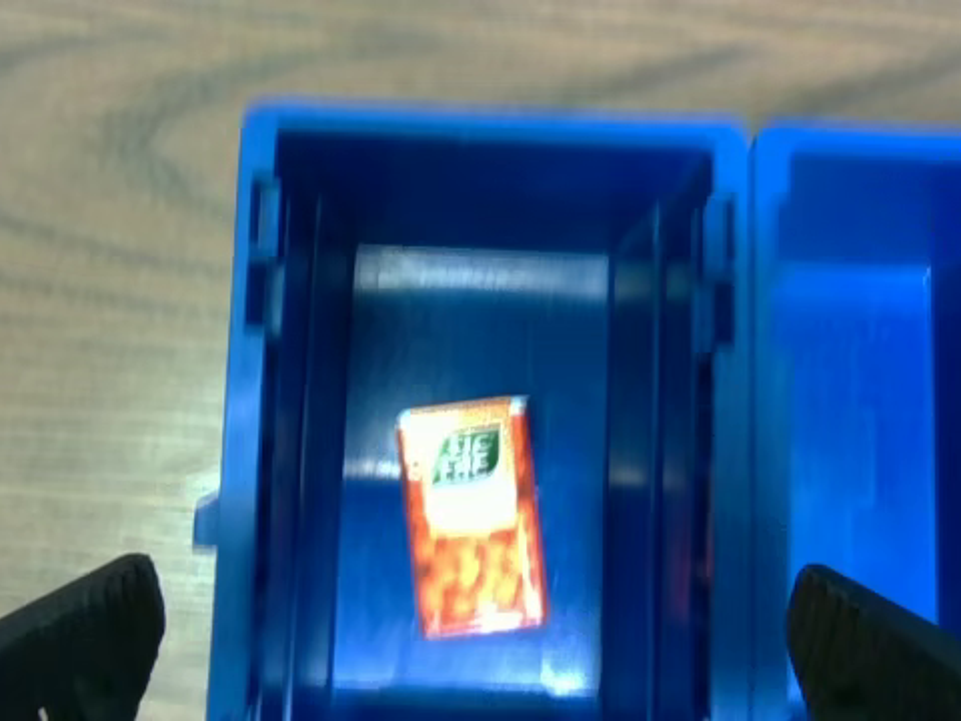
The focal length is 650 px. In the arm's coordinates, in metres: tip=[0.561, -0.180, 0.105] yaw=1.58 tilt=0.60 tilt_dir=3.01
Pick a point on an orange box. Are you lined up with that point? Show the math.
Orange box: at (473, 515)
Where the gripper would land if lowered vertically: (451, 533)
Offset right in the image ≈ 0.006 m
Offset up in the image ≈ 0.005 m
Image right, in the arm's axes = (cos(yaw), sin(yaw)) = (cos(1.58), sin(1.58)) = (-0.009, 1.000)
Image up, in the arm's axes = (-sin(yaw), cos(yaw)) = (-1.000, -0.009)
Move = offset right * image right + offset up * image up = 0.006 * (-0.009, 1.000) + 0.005 * (-1.000, -0.009) = (-0.005, 0.006) m
New position = tip + move = (0.561, -0.180) + (-0.005, 0.006) = (0.556, -0.174) m
Distance to move = sqrt((-0.005)^2 + 0.006^2) = 0.008 m
Lined up (within 0.02 m)? 0.008 < 0.02, so yes
